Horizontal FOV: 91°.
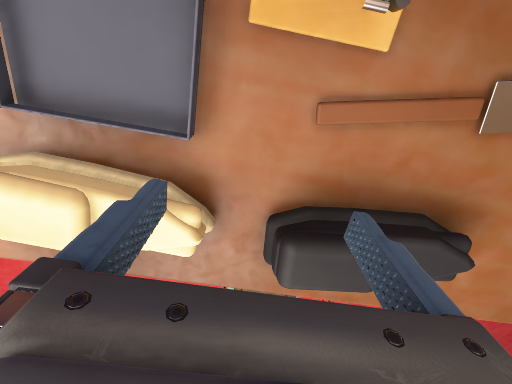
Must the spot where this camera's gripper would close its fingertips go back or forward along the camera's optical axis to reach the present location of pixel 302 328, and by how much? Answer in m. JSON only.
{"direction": "back", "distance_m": 0.095}

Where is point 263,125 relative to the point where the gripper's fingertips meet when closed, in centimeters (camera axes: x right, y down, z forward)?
(0.6, -9.1, 14.8)

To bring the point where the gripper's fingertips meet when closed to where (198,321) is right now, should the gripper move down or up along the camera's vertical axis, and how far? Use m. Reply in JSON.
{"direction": "down", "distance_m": 0.017}

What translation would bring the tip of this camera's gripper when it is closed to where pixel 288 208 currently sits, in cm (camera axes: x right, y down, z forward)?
(4.2, 1.2, 19.7)

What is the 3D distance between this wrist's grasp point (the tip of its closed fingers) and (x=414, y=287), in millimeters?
84

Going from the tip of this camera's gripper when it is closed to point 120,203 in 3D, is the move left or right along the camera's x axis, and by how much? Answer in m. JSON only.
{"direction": "left", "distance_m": 0.063}

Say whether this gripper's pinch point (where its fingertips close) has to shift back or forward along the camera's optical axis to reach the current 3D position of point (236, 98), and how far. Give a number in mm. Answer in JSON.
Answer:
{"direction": "forward", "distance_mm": 135}

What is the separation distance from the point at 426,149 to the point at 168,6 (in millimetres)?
333

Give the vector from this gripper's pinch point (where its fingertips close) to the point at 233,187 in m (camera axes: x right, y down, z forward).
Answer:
(-0.033, -0.017, 0.183)

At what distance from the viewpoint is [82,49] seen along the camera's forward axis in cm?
26.3

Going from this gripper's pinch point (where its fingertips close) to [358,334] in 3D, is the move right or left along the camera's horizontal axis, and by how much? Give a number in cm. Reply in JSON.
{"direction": "right", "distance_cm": 2.1}

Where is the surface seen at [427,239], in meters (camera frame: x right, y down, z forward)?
(0.208, 0.058, 0.305)

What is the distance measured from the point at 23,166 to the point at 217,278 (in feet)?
0.942

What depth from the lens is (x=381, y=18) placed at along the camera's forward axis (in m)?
0.251

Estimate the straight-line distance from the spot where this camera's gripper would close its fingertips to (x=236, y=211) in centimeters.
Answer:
20.1

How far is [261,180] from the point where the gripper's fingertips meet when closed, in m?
0.180

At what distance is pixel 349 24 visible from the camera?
0.253 m

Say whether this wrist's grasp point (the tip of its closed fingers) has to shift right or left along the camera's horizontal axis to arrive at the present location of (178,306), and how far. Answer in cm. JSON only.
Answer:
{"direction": "left", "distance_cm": 2.0}

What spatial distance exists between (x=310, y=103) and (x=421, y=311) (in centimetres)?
24.7

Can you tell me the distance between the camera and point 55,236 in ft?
0.888
